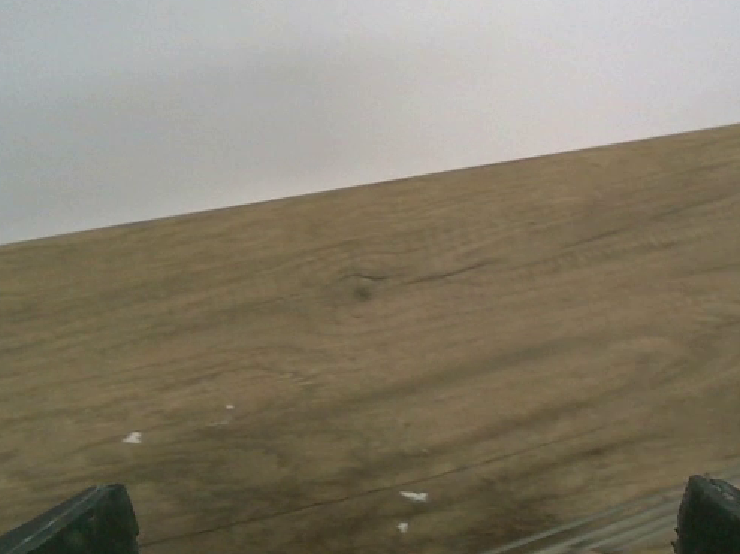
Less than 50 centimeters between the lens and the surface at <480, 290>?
yes
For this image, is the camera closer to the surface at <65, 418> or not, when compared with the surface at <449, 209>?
yes
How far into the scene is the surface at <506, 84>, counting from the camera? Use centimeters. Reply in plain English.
About 40.1 centimeters from the camera.
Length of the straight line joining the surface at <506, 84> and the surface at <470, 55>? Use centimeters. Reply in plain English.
It comes to 4.3 centimeters.
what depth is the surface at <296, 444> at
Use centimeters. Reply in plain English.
37.7 centimeters.
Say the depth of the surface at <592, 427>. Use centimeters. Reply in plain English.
Maybe 37.6 centimeters.
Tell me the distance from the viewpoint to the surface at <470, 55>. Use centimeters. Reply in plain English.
Close to 37.1 centimeters.
